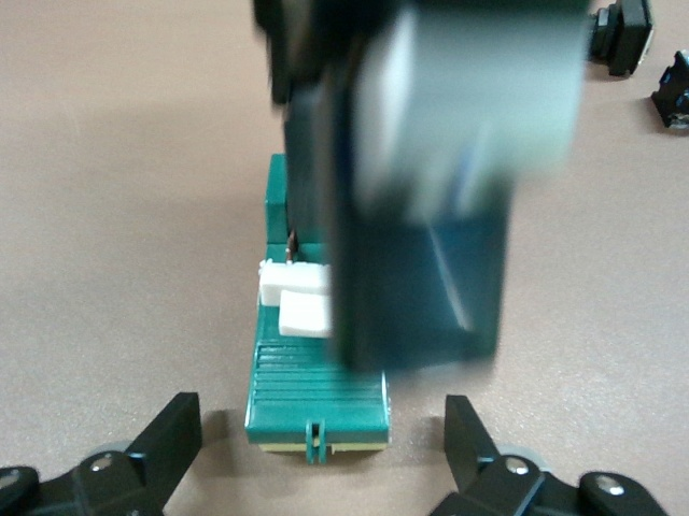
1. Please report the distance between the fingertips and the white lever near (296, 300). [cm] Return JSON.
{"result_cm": 6.2}
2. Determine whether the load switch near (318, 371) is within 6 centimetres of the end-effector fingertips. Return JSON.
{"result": true}
